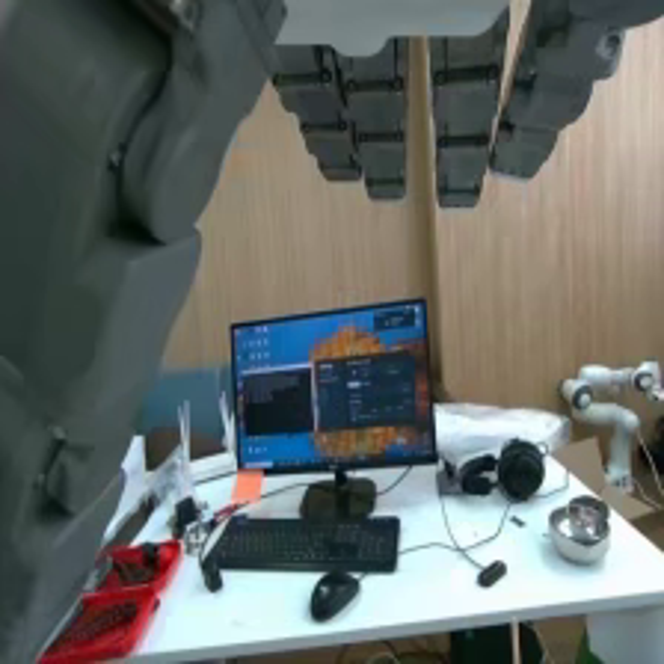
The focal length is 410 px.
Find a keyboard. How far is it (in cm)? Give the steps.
Position in the image: (286, 543)
Endpoints: (218, 543), (398, 546)
Span in the image = √((398 − 218)² + (546 − 543)²) = 180 px
Actual span ≈ 43.3 cm
Distance from the camera = focal length × actual span / span in the image = 410 × 43.3 / 180 = 98.6 cm
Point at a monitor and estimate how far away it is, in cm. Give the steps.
Position in the image: (339, 389)
Endpoints: (234, 403), (432, 390)
Span in the image = √((432 − 234)² + (403 − 390)²) = 198 px
Actual span ≈ 53.7 cm
Distance from the camera = focal length × actual span / span in the image = 410 × 53.7 / 198 = 111.2 cm
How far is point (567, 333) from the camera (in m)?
2.563
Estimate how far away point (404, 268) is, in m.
2.740
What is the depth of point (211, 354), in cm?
281.0
